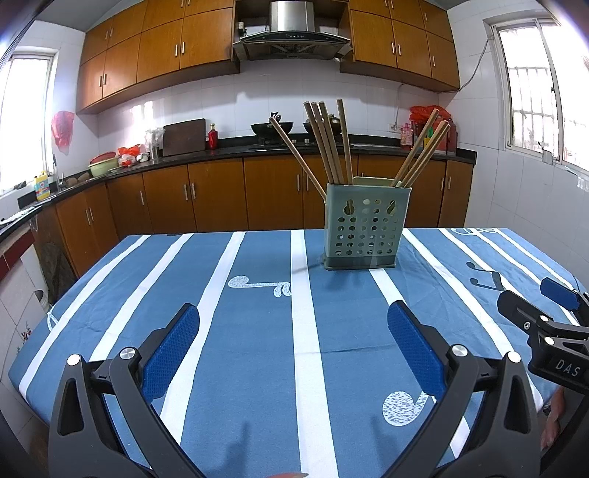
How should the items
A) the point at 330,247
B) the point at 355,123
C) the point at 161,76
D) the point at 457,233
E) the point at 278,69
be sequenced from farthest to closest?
the point at 355,123
the point at 278,69
the point at 161,76
the point at 457,233
the point at 330,247

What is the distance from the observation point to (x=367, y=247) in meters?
0.36

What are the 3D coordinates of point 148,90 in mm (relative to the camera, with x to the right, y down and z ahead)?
(-1312, -1341, 1407)

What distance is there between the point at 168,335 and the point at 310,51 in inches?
79.88

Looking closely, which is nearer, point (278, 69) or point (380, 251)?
point (380, 251)

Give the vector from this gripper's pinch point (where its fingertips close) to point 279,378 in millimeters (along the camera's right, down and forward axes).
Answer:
(-13, 103, 63)

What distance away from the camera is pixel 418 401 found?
0.15 m

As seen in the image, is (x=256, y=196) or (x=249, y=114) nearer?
(x=256, y=196)

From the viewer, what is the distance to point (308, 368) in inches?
8.06

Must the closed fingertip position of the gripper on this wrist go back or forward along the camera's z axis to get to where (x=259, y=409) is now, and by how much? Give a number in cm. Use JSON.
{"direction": "forward", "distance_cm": 3.0}

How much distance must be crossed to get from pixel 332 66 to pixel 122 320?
86.70 inches

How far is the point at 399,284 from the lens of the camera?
32.6 cm

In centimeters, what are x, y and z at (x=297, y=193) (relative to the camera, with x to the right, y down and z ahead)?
(3.0, -29.7, 147.9)

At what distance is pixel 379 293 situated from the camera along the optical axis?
31.0cm

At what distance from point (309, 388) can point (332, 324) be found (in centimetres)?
9.3

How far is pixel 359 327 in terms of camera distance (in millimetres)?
254

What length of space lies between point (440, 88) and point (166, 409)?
2645 mm

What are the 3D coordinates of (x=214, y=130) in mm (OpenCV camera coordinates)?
(-660, -909, 1676)

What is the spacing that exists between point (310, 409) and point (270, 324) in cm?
12.1

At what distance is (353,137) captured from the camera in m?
1.86

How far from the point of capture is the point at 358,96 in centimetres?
170.7

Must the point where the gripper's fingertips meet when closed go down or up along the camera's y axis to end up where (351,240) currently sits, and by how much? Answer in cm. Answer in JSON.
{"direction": "up", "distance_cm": 3.2}

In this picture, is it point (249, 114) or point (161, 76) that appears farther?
point (249, 114)

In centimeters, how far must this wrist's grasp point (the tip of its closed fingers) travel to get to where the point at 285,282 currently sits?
21.6

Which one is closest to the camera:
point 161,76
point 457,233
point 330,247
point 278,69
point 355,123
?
point 330,247

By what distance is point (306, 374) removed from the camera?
0.20 metres

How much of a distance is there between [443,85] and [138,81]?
262.7cm
